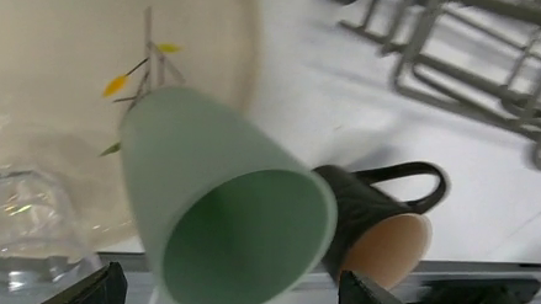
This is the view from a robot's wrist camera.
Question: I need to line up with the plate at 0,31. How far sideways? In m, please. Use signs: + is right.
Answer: -0.104

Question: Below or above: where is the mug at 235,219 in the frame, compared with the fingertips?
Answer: above

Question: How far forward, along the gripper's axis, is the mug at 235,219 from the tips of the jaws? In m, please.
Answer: 0.074

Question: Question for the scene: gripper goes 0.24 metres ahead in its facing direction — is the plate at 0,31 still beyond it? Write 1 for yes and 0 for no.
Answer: 0

